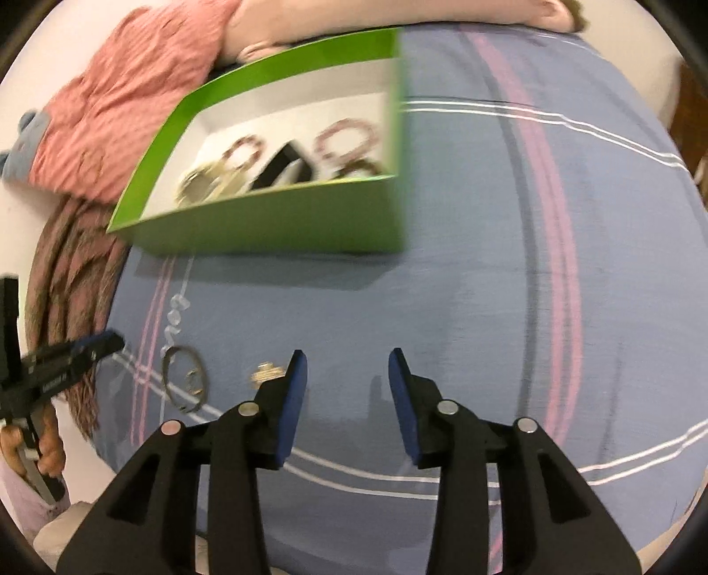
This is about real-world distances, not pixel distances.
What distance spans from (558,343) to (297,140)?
0.899 ft

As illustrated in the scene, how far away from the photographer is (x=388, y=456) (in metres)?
0.14

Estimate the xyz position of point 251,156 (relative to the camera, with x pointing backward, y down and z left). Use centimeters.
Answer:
(-24.4, -13.6, 10.2)

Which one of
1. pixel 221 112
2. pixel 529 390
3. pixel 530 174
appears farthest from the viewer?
pixel 221 112

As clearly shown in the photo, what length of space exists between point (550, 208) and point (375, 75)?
0.676 ft

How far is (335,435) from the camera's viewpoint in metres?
0.15

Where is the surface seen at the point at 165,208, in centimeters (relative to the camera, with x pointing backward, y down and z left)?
(-25.4, -9.2, 21.4)

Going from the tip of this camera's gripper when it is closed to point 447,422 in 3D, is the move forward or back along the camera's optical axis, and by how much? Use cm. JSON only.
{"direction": "back", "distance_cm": 6.0}

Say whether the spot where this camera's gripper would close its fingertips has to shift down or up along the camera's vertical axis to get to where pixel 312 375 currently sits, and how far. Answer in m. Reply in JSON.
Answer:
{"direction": "down", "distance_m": 0.020}

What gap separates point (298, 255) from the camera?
198 mm

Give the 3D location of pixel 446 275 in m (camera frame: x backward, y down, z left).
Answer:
(-0.165, -0.008, -0.061)

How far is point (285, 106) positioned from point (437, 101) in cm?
16.9

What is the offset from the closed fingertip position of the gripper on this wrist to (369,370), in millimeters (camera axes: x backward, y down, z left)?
(-32, 14, -11)

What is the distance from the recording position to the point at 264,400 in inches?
3.30

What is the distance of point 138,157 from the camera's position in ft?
0.81

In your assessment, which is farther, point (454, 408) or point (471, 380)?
point (471, 380)

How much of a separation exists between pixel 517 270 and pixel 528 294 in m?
0.02

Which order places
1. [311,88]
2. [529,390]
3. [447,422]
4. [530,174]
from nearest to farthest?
[447,422], [529,390], [530,174], [311,88]

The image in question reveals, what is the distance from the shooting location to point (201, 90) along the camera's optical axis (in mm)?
229

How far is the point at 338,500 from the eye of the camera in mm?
138

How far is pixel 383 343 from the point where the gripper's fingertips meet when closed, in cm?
4.0

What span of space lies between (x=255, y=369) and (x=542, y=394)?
19.3 centimetres

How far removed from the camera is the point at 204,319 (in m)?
0.21

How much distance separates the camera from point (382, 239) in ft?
0.51

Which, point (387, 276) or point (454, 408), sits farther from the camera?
point (387, 276)

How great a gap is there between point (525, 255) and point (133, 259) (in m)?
0.41
